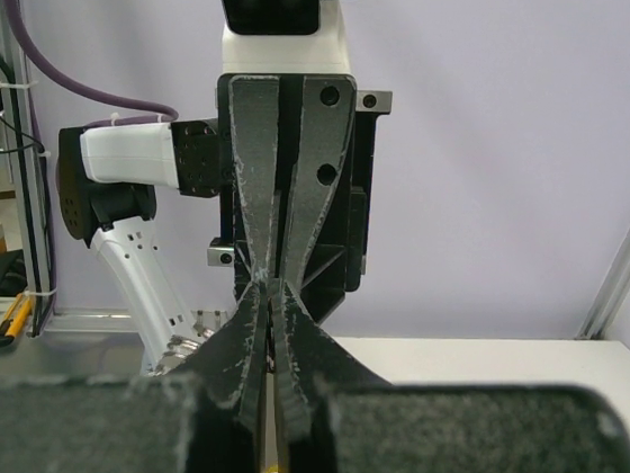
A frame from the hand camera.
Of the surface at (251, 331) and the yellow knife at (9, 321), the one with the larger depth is the yellow knife at (9, 321).
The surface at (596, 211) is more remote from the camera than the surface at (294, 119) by 0.664 m.
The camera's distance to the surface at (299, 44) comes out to 0.216 m.
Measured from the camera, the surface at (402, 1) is 0.644 m away.
